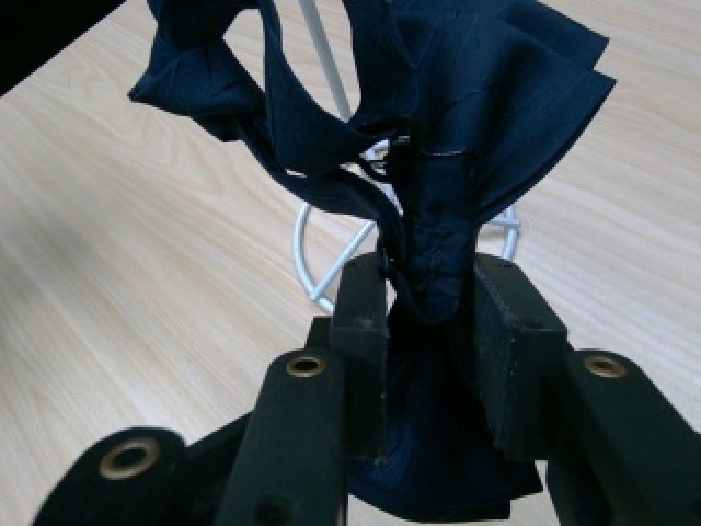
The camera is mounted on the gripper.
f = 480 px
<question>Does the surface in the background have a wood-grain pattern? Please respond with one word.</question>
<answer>Yes</answer>
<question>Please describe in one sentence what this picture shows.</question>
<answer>A black two-jawed gripper holds a bunched piece of dark navy fabric above a light wood-grain surface, with a white wire object standing behind it.</answer>
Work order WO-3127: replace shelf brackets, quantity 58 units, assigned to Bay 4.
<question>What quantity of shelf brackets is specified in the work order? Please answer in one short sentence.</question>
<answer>The work order specifies 58 units.</answer>
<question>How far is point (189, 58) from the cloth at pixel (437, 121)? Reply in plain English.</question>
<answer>From point (189, 58) to the cloth at pixel (437, 121) it is 49 mm.</answer>
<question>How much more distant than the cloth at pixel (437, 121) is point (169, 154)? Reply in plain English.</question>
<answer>Behind the cloth at pixel (437, 121), at a greater camera distance, sits point (169, 154), by 290 mm.</answer>
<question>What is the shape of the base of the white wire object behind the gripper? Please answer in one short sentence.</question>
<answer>The base is circular.</answer>
